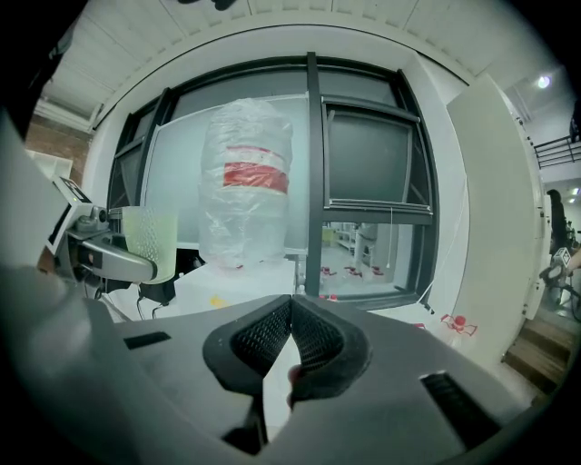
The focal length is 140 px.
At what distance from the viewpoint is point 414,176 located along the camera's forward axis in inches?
35.40

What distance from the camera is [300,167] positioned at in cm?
88.2

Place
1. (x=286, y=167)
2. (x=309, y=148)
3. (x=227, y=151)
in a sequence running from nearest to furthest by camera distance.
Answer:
(x=227, y=151) → (x=286, y=167) → (x=309, y=148)

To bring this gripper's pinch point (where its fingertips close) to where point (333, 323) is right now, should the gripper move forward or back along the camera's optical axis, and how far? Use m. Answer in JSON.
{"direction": "back", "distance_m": 0.047}

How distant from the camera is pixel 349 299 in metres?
0.942

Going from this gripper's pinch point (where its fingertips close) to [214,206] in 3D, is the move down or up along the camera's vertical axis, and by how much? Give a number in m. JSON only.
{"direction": "up", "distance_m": 0.099}

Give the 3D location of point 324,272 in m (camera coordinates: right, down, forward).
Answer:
(0.286, 0.398, 1.166)

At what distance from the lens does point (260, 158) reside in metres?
0.297

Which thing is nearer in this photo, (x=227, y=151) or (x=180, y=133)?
(x=227, y=151)

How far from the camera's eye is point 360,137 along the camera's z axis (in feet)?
2.943

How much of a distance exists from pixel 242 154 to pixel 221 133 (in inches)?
3.47

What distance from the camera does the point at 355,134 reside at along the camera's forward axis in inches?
35.25

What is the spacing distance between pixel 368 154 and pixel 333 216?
0.608 metres

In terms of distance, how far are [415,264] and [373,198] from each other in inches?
27.41

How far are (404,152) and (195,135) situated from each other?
5.995 feet

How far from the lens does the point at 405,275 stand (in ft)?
3.370

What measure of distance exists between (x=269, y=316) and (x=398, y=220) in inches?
40.76

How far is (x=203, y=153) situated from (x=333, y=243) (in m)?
1.024

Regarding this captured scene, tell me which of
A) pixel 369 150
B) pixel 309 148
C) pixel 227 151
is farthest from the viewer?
pixel 369 150

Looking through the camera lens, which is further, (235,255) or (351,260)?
(351,260)

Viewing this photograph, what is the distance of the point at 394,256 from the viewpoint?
119.2cm

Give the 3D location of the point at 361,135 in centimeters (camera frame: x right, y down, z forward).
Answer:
(54.7, -72.0, 89.4)

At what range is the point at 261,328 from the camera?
0.214 feet

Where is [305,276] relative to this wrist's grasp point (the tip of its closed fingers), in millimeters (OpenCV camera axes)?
(91, 260, 730)

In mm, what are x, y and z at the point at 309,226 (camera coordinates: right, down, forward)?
(100, -4, 809)

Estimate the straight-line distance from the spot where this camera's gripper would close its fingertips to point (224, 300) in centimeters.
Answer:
22.9

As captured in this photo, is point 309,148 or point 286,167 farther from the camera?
point 309,148
